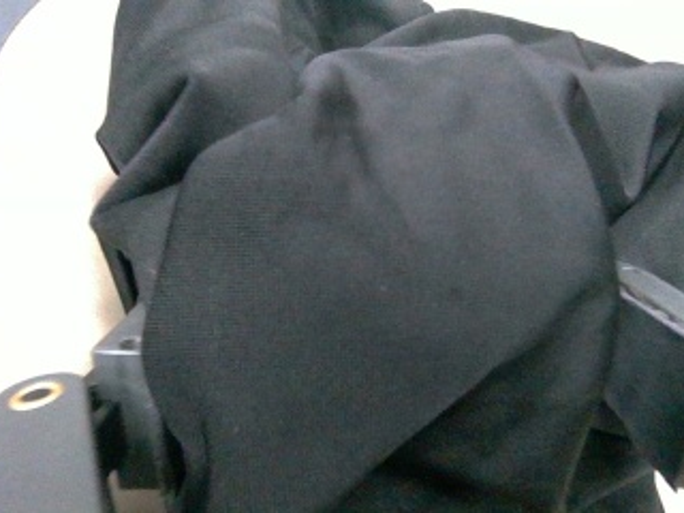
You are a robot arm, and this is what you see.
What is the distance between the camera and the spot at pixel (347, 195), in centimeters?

~6.7 cm.

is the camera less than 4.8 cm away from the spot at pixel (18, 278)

Nope.

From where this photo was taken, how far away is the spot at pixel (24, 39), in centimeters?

~10.1 cm.

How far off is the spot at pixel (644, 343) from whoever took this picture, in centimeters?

~7.5 cm.

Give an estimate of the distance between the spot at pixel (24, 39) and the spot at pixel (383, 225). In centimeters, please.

~9.3 cm.

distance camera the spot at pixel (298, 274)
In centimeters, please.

~6.4 cm.

